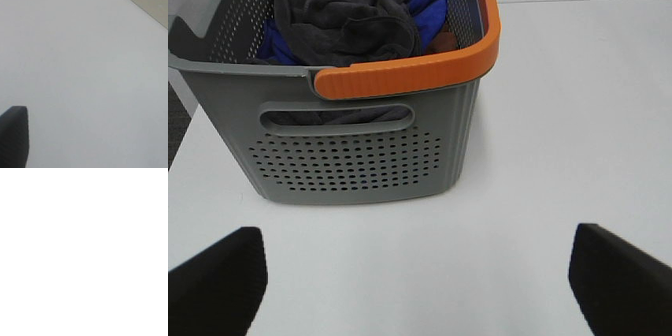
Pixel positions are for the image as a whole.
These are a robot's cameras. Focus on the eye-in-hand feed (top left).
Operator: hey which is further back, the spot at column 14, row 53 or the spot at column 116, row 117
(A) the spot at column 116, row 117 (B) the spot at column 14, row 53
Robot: (B) the spot at column 14, row 53
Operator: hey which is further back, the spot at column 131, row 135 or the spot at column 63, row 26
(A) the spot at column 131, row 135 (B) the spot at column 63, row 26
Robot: (B) the spot at column 63, row 26
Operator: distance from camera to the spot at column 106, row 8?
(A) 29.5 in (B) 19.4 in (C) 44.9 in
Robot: (B) 19.4 in
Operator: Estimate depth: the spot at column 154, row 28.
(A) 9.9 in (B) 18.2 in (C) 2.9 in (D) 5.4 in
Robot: (B) 18.2 in
